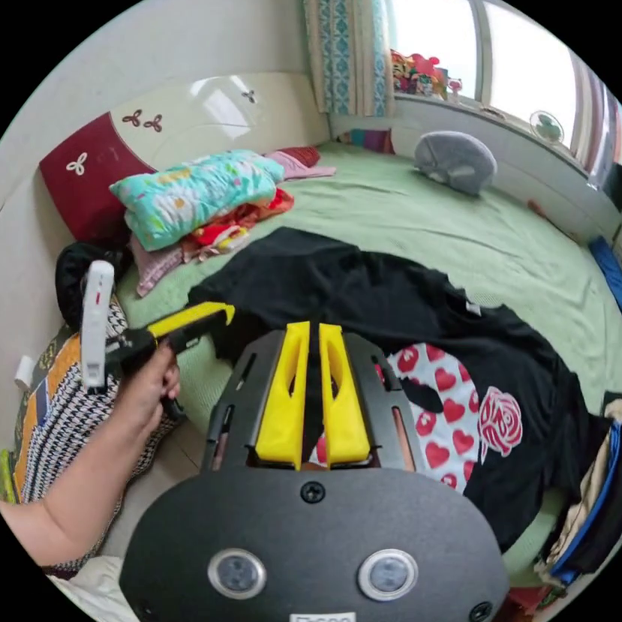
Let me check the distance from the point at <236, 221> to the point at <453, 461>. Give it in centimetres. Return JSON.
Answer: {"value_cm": 72.8}
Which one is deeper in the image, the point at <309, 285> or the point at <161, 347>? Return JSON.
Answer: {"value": "point at <309, 285>"}
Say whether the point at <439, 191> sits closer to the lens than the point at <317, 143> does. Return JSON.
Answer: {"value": true}
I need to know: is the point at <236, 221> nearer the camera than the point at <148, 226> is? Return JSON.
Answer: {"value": false}
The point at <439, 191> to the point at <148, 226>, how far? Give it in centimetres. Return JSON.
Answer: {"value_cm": 101.2}
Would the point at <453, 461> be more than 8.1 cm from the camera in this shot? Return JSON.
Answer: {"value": true}
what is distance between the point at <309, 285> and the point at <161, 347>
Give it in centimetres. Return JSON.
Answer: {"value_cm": 25.8}
